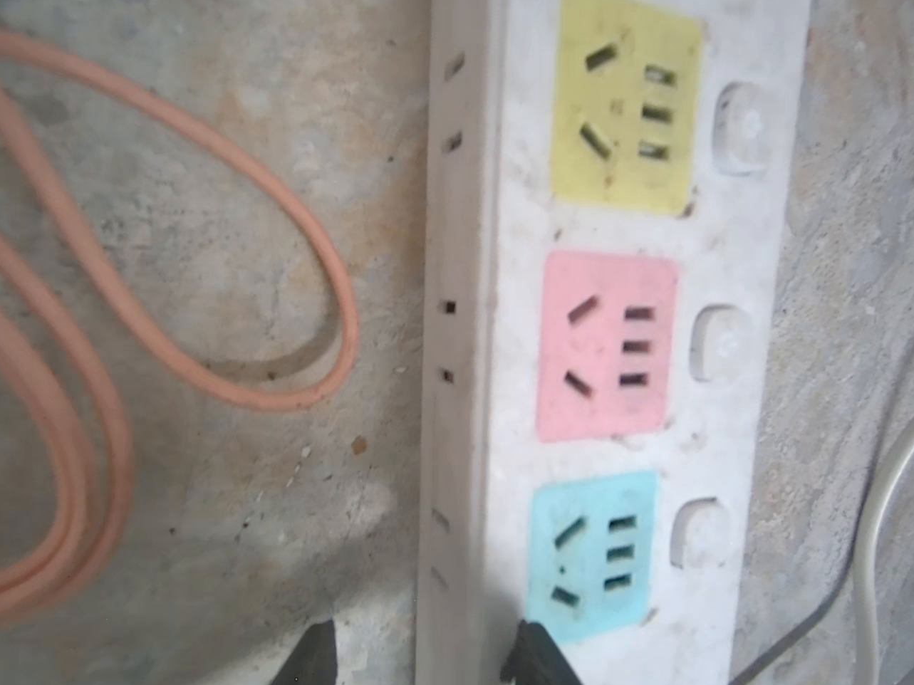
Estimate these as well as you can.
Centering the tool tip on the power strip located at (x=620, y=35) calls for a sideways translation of 1.5 in right.
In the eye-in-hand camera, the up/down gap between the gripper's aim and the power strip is 3.9 in up.
